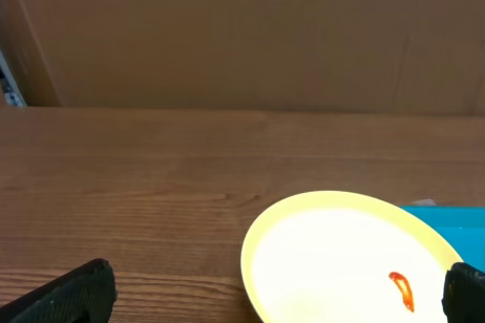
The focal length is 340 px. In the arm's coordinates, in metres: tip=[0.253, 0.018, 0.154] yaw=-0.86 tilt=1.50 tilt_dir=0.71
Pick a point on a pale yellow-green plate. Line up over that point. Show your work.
Pale yellow-green plate: pixel (335, 201)
Spot straight below the gripper: below the image
Error right in the image ≈ 0.059 m
Error up in the image ≈ 0.210 m
Image right, in the arm's axes = (cos(yaw), sin(yaw)) = (cos(-0.86), sin(-0.86)) = (0.652, -0.758)
Image up, in the arm's axes = (-sin(yaw), cos(yaw)) = (0.758, 0.652)
Move = error right × image right + error up × image up = 0.059 × (0.652, -0.758) + 0.210 × (0.758, 0.652) = (0.198, 0.092) m
Target = tip + move = (0.253, 0.018) + (0.198, 0.092) = (0.451, 0.110) m
Length of the move = √(0.198² + 0.092²) = 0.218 m
Lined up before moving (within 0.02 m)? 0.218 ≥ 0.02, so no
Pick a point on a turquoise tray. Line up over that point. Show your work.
Turquoise tray: pixel (478, 230)
Spot straight below the gripper: below the image
Error right in the image ≈ 0.206 m
Error up in the image ≈ 0.196 m
Image right, in the arm's axes = (cos(yaw), sin(yaw)) = (cos(-0.86), sin(-0.86)) = (0.652, -0.758)
Image up, in the arm's axes = (-sin(yaw), cos(yaw)) = (0.758, 0.652)
Move = error right × image right + error up × image up = 0.206 × (0.652, -0.758) + 0.196 × (0.758, 0.652) = (0.283, -0.028) m
Target = tip + move = (0.253, 0.018) + (0.283, -0.028) = (0.536, -0.010) m
Length of the move = √(0.283² + (-0.028)²) = 0.284 m
Lined up before moving (within 0.02 m)? 0.284 ≥ 0.02, so no
